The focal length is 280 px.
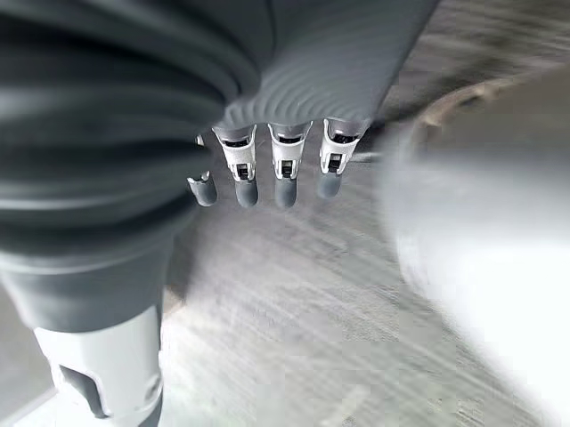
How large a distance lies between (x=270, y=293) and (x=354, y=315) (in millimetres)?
273

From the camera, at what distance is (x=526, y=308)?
9.7 centimetres

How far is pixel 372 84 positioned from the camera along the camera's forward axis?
0.335 feet

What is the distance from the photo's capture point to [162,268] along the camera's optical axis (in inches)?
2.73

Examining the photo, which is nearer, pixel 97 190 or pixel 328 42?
pixel 97 190

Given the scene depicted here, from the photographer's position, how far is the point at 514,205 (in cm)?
9.6

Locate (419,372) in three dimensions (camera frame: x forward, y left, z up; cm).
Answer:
(69.8, -36.3, -35.6)

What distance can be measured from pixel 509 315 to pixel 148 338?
0.12 meters

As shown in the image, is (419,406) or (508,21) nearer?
(508,21)

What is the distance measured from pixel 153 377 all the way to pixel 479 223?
0.401ft

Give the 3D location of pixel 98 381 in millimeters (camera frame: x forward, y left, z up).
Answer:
(60, 37, -33)

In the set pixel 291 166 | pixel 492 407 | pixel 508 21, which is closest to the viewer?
pixel 291 166

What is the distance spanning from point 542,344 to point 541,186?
0.06 meters

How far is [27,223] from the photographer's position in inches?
1.63

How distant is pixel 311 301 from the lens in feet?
2.67

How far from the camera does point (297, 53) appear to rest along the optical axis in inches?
2.83

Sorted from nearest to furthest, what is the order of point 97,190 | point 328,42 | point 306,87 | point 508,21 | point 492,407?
point 97,190
point 328,42
point 306,87
point 508,21
point 492,407

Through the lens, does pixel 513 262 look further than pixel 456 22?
No

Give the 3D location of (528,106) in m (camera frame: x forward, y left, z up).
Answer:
(0.106, -0.098, 0.047)

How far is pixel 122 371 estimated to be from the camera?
0.06 meters

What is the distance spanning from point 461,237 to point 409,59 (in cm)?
51.4

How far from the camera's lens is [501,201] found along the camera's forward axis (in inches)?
3.93
